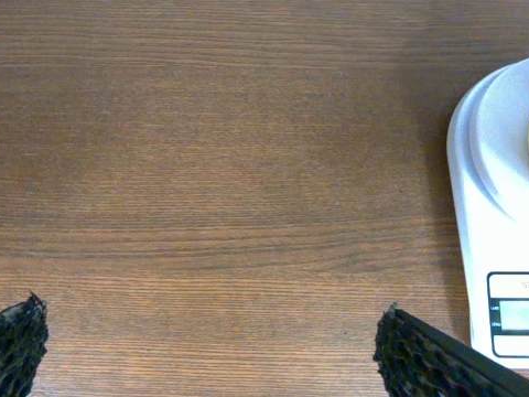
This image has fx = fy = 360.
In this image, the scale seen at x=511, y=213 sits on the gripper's right.
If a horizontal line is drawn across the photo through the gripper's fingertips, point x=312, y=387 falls below it.
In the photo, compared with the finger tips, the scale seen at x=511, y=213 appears higher.
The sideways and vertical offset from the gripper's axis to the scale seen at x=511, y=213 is 200 mm right and 42 mm down.
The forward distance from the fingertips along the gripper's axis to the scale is 142 mm.
